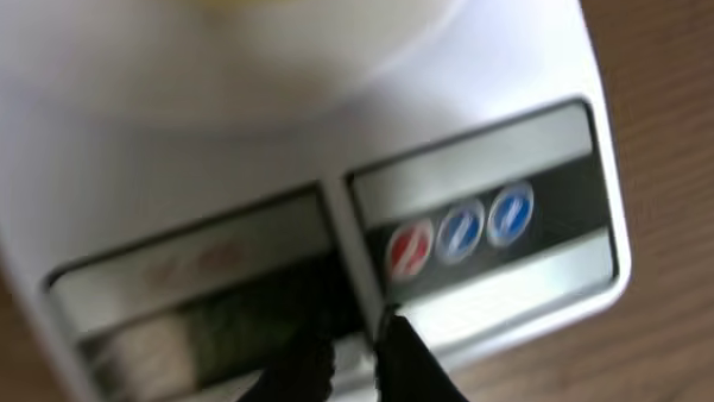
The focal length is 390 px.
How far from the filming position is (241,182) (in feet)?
0.289

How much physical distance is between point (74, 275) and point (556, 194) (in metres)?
0.119

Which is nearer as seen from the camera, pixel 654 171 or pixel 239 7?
pixel 239 7

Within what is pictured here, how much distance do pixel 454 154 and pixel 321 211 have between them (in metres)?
0.035

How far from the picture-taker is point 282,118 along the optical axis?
84mm

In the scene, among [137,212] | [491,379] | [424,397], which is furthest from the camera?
[491,379]

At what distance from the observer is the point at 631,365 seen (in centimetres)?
12.7

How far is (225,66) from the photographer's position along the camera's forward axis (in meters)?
0.077

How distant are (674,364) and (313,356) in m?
0.127

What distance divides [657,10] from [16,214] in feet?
0.613

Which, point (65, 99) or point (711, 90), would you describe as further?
point (711, 90)

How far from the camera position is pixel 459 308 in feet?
0.335

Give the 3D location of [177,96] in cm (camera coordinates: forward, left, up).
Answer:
(7.8, 3.6, 2.1)

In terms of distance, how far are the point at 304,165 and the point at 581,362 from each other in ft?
0.364

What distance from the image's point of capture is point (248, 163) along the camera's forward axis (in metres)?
0.088

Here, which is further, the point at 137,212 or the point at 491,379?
the point at 491,379

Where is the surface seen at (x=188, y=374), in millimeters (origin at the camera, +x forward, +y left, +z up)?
(94, 41, -42)

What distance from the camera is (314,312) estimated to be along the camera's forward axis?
0.315 ft

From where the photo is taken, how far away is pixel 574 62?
0.097 meters

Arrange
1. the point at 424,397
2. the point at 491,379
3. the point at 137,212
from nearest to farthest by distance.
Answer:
the point at 424,397 < the point at 137,212 < the point at 491,379

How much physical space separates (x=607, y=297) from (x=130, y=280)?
126 mm

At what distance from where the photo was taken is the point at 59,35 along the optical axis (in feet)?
0.242

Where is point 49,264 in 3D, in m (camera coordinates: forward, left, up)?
(0.085, 0.068, -0.014)
